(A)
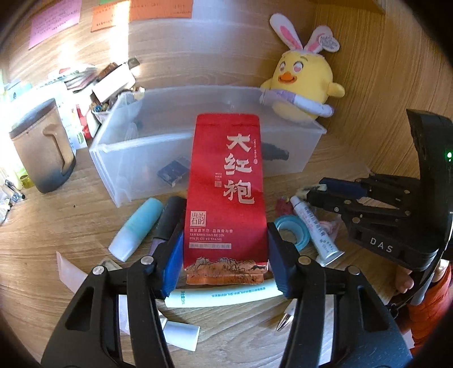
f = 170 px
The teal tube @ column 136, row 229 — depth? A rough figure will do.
0.14 meters

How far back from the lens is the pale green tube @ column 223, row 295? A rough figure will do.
0.11 meters

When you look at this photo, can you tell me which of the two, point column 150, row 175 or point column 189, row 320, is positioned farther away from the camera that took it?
point column 150, row 175

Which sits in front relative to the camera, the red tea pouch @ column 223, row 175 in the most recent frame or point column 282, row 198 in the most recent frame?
the red tea pouch @ column 223, row 175 in the most recent frame

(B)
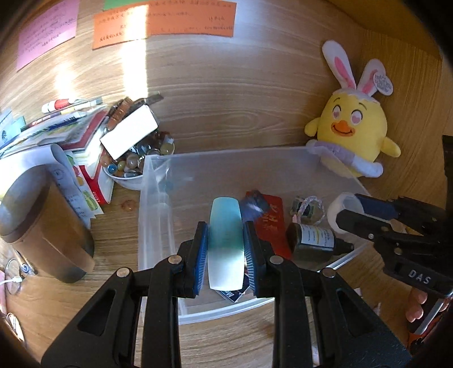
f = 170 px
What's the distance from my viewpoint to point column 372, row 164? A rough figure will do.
0.22 meters

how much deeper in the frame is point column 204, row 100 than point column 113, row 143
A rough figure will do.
0.08 meters

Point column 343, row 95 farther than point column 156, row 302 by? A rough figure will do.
0.19 meters

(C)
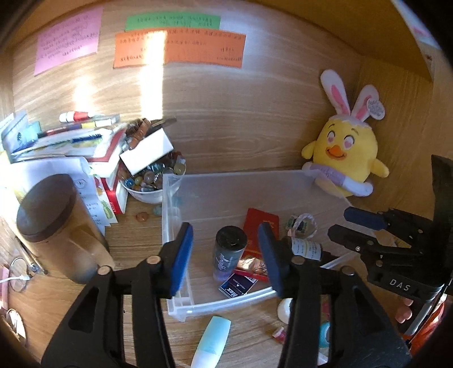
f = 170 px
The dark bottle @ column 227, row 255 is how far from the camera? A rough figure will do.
0.13 meters

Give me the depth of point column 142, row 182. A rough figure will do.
0.23 meters

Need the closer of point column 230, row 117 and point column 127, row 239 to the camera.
point column 127, row 239

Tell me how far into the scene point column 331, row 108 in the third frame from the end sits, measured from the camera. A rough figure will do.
0.29 meters

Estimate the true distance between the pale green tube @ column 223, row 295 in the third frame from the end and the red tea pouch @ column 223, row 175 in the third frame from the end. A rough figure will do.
0.09 meters

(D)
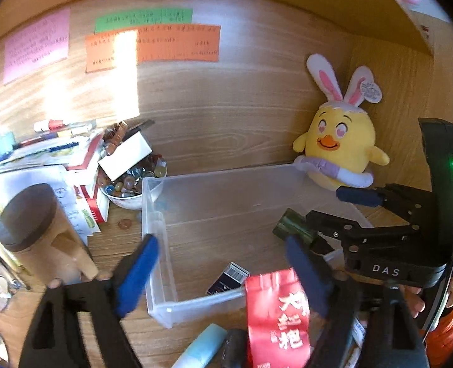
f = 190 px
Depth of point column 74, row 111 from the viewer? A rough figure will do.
0.22 meters

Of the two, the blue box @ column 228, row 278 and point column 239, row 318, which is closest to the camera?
point column 239, row 318

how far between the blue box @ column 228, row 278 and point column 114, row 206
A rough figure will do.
0.22 meters

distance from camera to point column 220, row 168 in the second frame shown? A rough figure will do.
0.21 meters

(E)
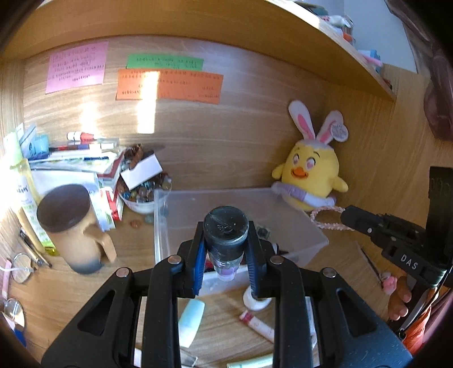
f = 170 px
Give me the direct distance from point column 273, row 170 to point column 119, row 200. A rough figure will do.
0.40 meters

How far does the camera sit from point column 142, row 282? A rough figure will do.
0.06 meters

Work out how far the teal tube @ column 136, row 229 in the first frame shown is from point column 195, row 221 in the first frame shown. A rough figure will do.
0.07 meters

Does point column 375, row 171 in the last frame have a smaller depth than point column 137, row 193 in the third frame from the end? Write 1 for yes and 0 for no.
0

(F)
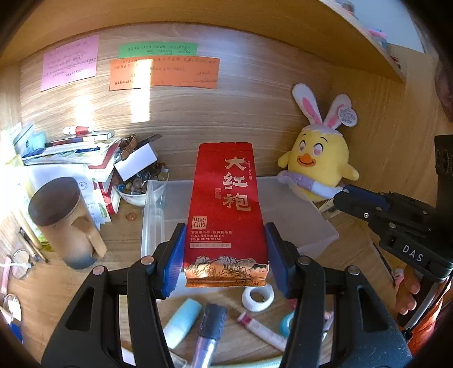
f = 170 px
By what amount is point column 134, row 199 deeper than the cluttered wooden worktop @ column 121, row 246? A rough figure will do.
0.03 meters

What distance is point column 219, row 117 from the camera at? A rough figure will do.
0.35 meters

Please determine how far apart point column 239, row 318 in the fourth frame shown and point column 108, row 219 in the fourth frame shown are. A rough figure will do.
0.24 meters

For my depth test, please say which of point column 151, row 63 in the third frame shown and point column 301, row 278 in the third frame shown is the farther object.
point column 151, row 63 in the third frame shown

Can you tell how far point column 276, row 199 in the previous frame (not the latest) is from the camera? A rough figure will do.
0.37 meters

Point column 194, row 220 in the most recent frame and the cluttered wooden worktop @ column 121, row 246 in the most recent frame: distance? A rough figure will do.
0.20 meters

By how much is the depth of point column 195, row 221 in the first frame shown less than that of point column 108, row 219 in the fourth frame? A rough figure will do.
0.15 meters

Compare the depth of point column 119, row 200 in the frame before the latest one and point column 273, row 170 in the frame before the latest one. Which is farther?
point column 273, row 170 in the frame before the latest one

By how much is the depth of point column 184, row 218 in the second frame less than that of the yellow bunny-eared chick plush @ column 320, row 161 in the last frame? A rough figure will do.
0.11 meters

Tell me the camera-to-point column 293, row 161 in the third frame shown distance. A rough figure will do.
0.42 meters

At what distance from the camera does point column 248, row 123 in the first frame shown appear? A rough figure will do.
0.14 meters

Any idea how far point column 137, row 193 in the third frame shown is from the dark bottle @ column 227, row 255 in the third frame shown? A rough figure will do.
0.16 meters

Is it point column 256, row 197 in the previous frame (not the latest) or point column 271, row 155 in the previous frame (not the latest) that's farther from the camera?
point column 271, row 155 in the previous frame (not the latest)

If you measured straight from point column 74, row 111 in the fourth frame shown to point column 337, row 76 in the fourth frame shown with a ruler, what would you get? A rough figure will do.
0.54 meters

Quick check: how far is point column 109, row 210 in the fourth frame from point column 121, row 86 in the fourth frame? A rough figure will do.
0.20 meters

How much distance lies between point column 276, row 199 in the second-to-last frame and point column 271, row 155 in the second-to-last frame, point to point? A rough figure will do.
0.15 meters

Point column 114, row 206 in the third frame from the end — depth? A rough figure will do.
0.28 meters

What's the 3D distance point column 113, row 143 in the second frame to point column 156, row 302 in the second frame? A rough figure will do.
0.19 meters

